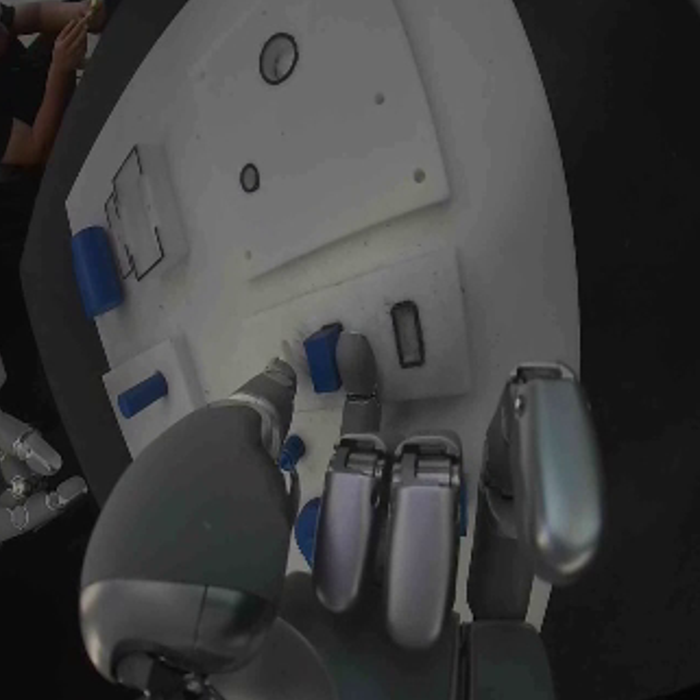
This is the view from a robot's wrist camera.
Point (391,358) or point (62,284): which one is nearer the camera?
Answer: Point (391,358).
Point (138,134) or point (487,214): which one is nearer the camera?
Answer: Point (487,214).
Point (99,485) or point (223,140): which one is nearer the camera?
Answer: Point (223,140).
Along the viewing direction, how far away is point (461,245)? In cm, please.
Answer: ~12.3 centimetres.
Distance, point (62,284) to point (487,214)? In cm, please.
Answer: ~46.4 centimetres.
